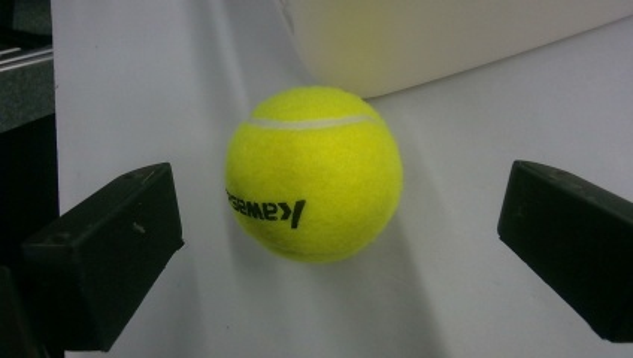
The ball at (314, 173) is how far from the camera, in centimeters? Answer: 9.8cm
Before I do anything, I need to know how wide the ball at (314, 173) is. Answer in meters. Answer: 0.062m
